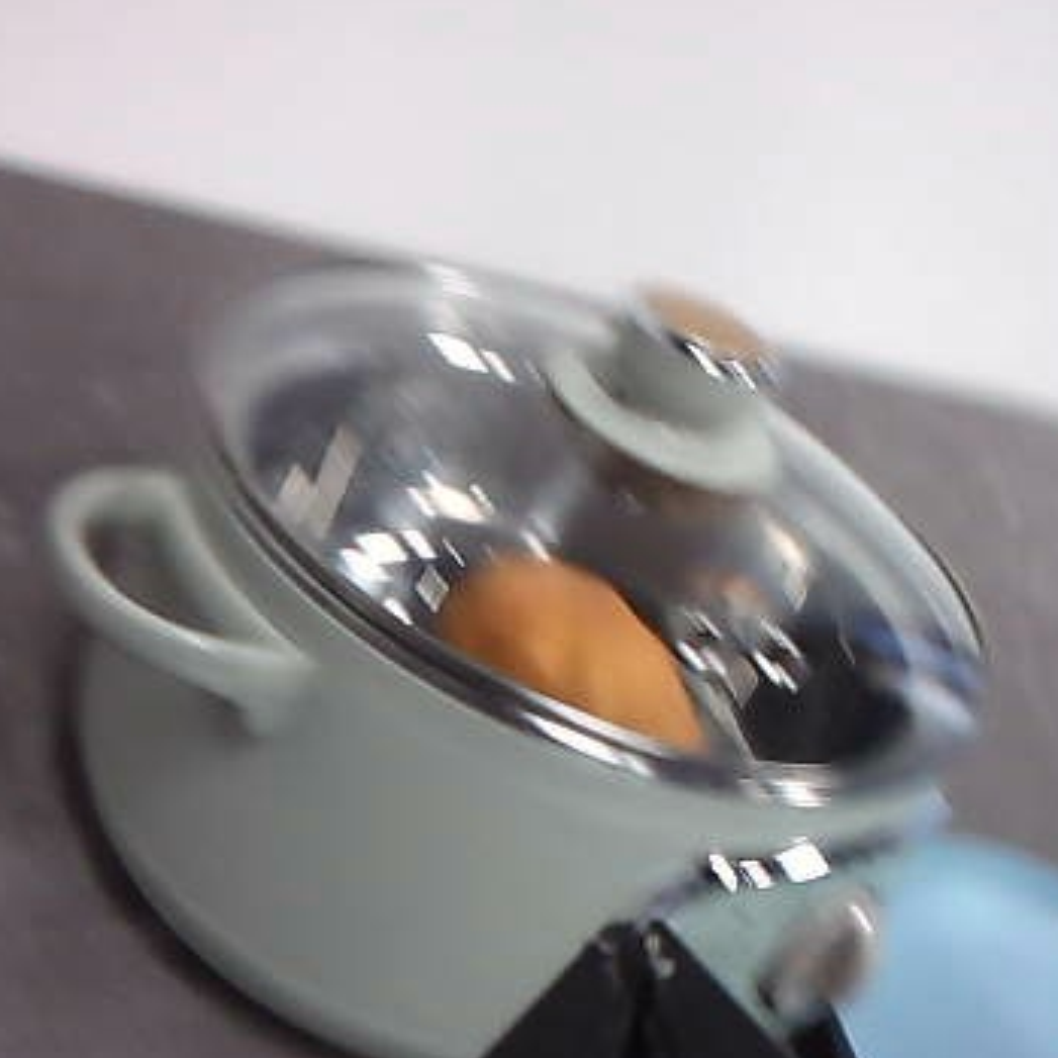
Prompt: Please estimate how far the lid located at (507, 522) lies from the orange-brown potato located at (547, 626).
a. 17 mm b. 33 mm c. 64 mm
Response: c. 64 mm

Prompt: Report the depth value at the orange-brown potato.
a. 635 mm b. 1030 mm c. 392 mm d. 1669 mm
Response: c. 392 mm

Prompt: Looking at this picture, how long is the lid located at (507, 522)?
a. 790 mm b. 233 mm c. 526 mm d. 350 mm
Response: b. 233 mm

